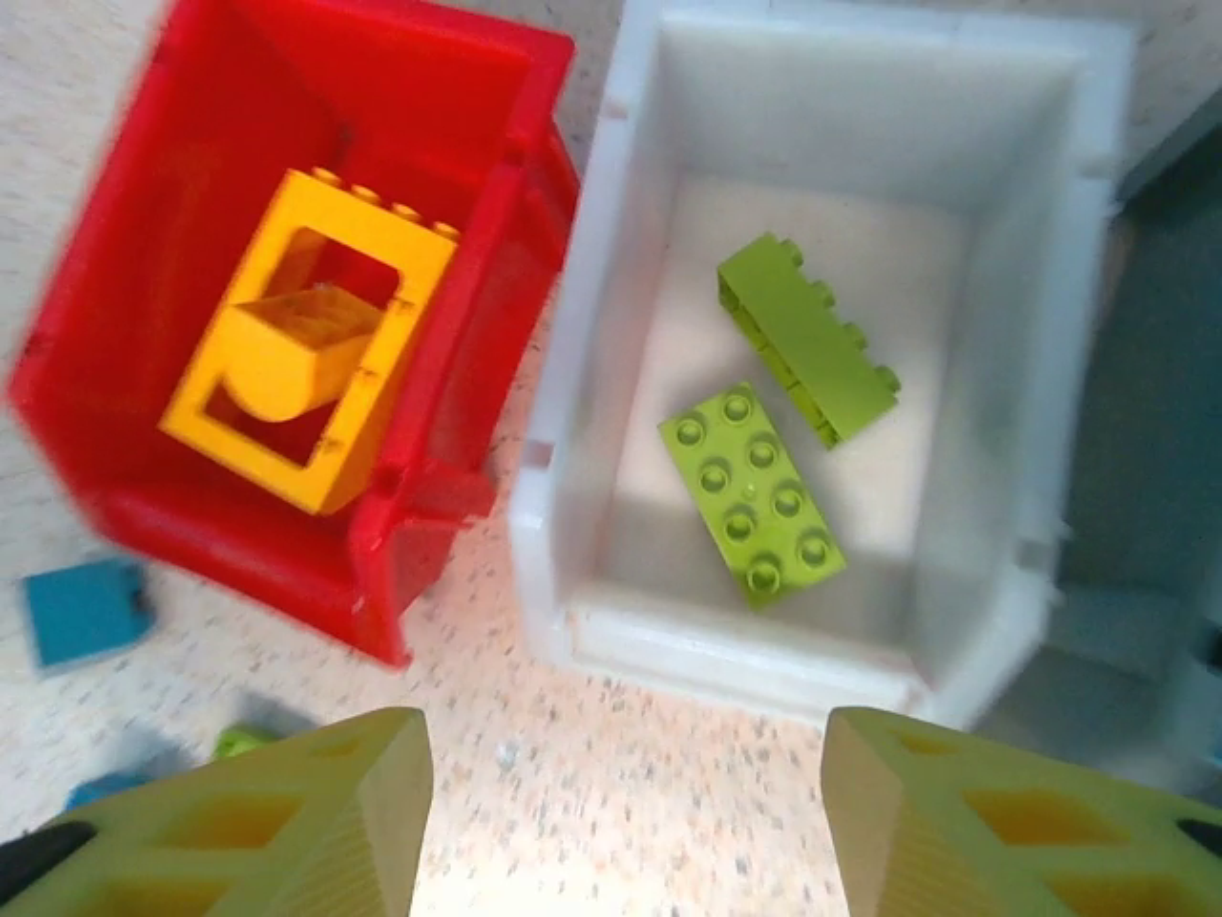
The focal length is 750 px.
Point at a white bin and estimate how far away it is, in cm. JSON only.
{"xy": [575, 478], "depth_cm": 19.3}
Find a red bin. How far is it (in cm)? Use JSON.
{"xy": [449, 507], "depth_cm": 21.7}
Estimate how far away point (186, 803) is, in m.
0.068
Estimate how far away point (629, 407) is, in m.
0.247
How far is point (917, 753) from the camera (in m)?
0.076
